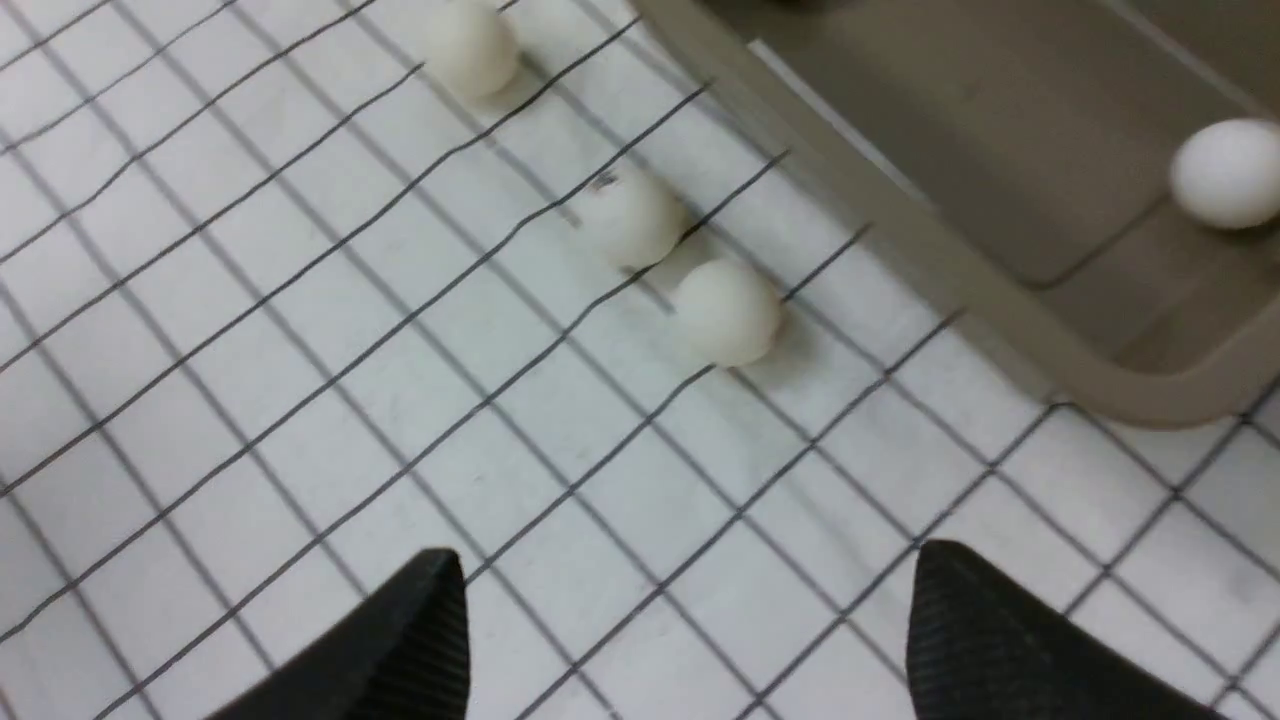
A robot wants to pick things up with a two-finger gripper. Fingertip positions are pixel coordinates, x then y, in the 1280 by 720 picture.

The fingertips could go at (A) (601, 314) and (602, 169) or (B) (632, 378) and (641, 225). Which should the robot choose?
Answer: A

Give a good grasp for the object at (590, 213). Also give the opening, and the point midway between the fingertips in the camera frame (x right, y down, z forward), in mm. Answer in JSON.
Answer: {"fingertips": [[559, 249], [708, 222]], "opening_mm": 60, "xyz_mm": [-10, -55, 356]}

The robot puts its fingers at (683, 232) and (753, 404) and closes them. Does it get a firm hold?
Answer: No

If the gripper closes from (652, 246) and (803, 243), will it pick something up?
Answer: No

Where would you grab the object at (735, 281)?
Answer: [[649, 328], [806, 329]]

